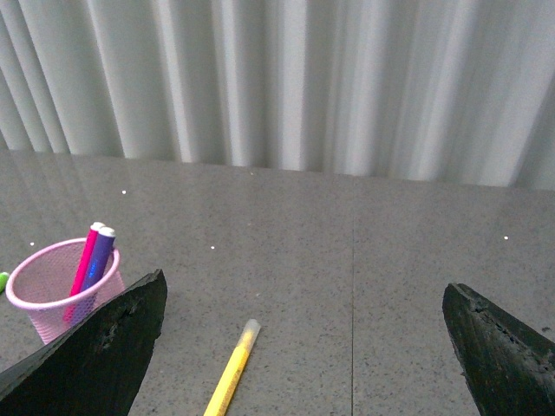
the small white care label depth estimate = no small white care label visible
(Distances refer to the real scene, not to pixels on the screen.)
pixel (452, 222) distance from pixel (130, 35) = 65 centimetres
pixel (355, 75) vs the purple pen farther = pixel (355, 75)
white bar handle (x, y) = can't see any white bar handle
